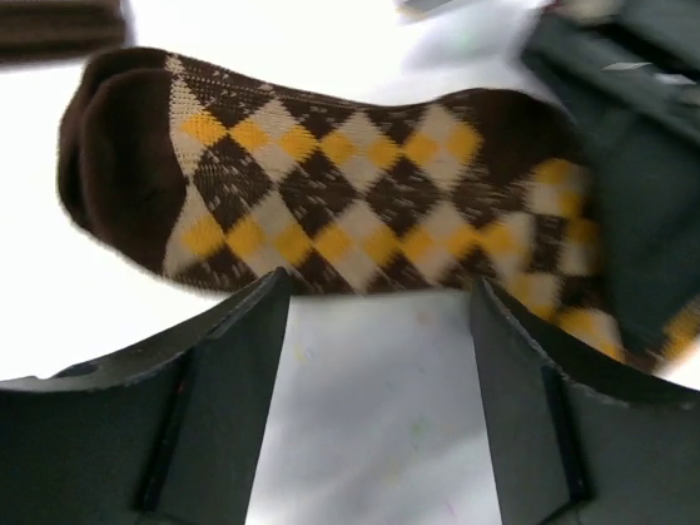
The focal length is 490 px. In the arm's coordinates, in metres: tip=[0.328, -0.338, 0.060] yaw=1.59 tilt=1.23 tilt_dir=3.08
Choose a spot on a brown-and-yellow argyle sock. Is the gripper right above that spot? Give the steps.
Brown-and-yellow argyle sock: pixel (223, 177)
Where the gripper would land: (359, 307)
Offset right in the picture: about -0.054 m
Offset up in the picture: about 0.044 m
Picture right, in the arm's axes = (cos(yaw), sin(yaw)) = (cos(1.59), sin(1.59)) = (-0.019, 1.000)
Picture up, in the arm's axes = (-sin(yaw), cos(yaw)) = (-1.000, -0.019)
Move = offset right * picture right + offset up * picture up = -0.054 * (-0.019, 1.000) + 0.044 * (-1.000, -0.019) = (-0.043, -0.055) m
Target = tip + move = (0.328, -0.338) + (-0.043, -0.055) = (0.285, -0.393) m
Length of the move = sqrt((-0.043)^2 + (-0.055)^2) = 0.070 m
Lined up (within 0.02 m)? 0.070 >= 0.02, so no
